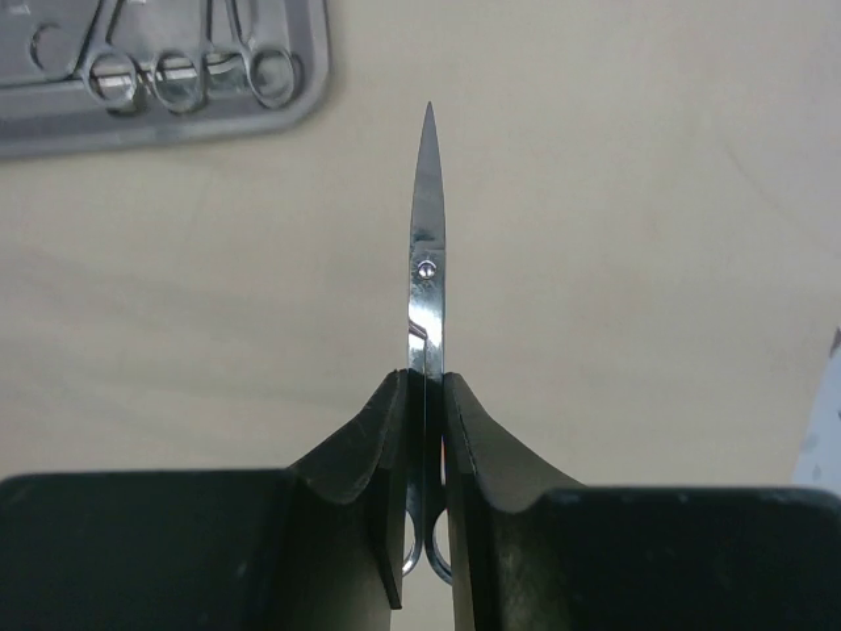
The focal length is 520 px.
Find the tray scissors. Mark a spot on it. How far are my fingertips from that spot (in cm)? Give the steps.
Where the fingertips would meet: pixel (426, 386), depth ≈ 14.9 cm
Tray scissors: pixel (191, 99), depth ≈ 25.4 cm
Ahead = object depth - fingertip depth = 25.4 - 14.9 = 10.5 cm
Right of the fingertips ≈ -11.8 cm
Down from the fingertips ≈ -12.9 cm
Distance = sqrt(ahead^2 + right^2 + down^2) = sqrt(10.5^2 + (-11.8)^2 + (-12.9)^2) = 20.4 cm
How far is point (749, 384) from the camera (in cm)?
27.7
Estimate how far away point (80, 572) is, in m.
0.030
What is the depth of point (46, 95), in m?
0.253
